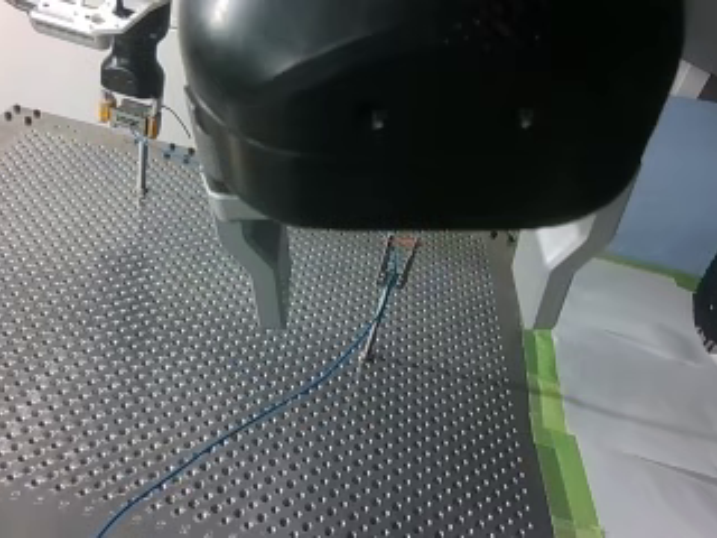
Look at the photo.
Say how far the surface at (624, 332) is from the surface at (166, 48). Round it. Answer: The distance of the surface at (624, 332) from the surface at (166, 48) is about 107 centimeters.
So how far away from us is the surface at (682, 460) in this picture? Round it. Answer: The distance between the lens and the surface at (682, 460) is 78 centimeters.
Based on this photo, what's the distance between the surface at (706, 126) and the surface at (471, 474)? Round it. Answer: Going straight from the surface at (706, 126) to the surface at (471, 474) covers 108 centimeters.
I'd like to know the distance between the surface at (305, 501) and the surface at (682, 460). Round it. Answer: The vector from the surface at (305, 501) to the surface at (682, 460) has a length of 46 centimeters.
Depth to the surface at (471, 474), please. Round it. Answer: The estimated depth of the surface at (471, 474) from the camera is 68 centimeters.
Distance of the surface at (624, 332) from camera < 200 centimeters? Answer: Yes
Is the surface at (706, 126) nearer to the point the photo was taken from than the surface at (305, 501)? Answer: No
